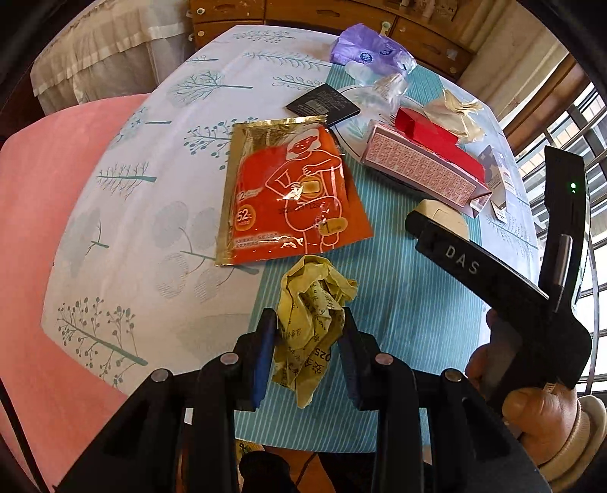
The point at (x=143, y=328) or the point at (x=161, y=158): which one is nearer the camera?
the point at (x=143, y=328)
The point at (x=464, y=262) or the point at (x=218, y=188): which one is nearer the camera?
the point at (x=464, y=262)
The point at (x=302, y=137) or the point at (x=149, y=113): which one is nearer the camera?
the point at (x=302, y=137)
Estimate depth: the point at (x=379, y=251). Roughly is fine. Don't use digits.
nineteen centimetres
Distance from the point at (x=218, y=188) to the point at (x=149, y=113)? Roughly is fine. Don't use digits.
eighteen centimetres
